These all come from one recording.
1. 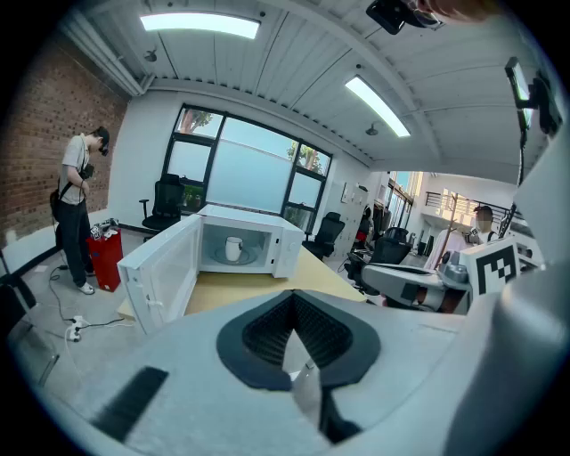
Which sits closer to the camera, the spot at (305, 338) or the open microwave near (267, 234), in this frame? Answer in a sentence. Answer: The spot at (305, 338) is closer to the camera.
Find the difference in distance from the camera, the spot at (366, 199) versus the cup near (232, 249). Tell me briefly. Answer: 2.41 m farther.
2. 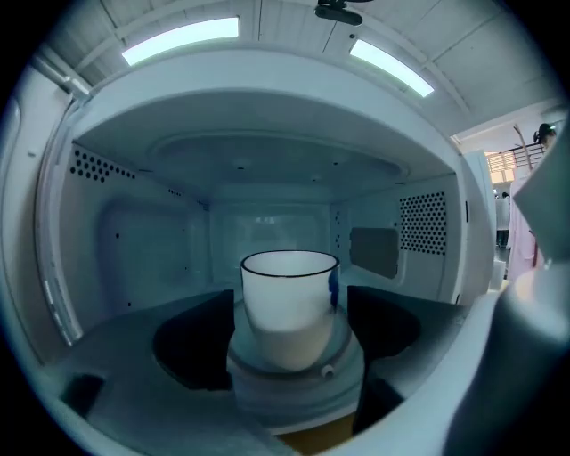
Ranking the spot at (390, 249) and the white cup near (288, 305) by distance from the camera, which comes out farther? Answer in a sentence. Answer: The spot at (390, 249) sits farther back.
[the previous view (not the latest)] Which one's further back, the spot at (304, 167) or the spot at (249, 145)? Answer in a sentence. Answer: My answer is the spot at (304, 167).
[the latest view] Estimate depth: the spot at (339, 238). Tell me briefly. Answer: Close to 0.30 m.
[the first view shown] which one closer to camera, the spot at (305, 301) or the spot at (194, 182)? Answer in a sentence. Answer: The nearer one is the spot at (305, 301).
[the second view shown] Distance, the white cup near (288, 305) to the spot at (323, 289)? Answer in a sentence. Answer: It comes to 0.03 m.
